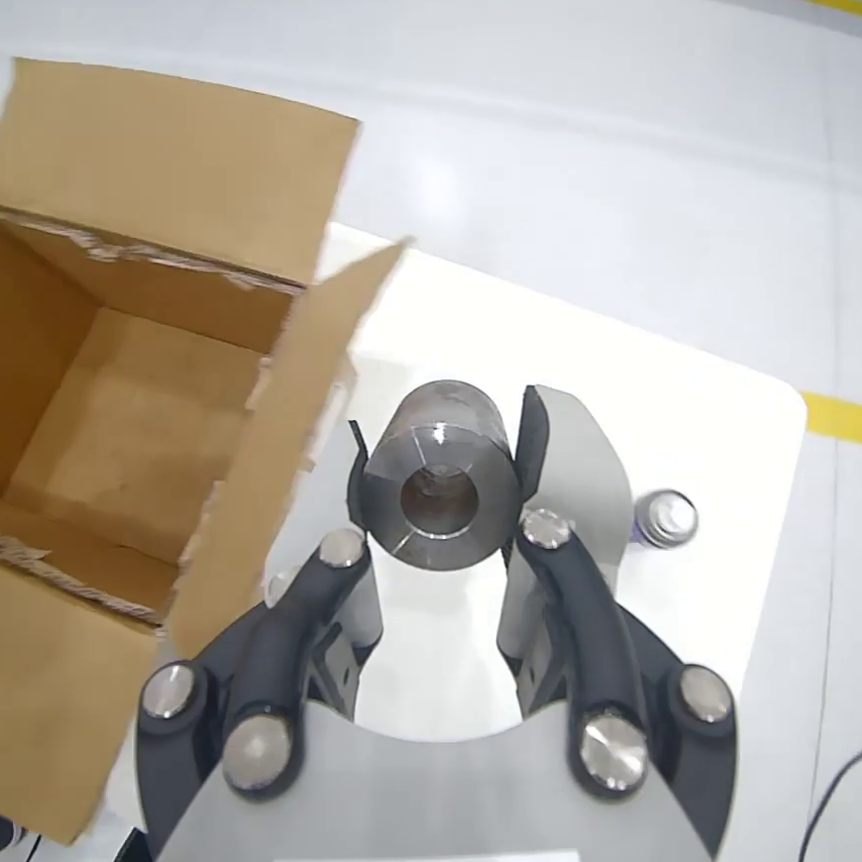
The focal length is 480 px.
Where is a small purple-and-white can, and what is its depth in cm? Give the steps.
Pixel: (663, 519)
Edge pixels: (663, 549), (669, 489)
Size in the image = √((669 − 663)² + (549 − 489)²) = 60 px
True size ≈ 4.3 cm
Depth = focal length × true size / size in the image = 480 × 4.3 / 60 = 34.4 cm
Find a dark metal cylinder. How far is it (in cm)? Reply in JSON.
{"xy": [436, 476], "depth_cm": 10.5}
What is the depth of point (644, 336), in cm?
48.0
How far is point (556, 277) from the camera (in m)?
1.22
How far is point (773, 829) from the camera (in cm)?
78.0
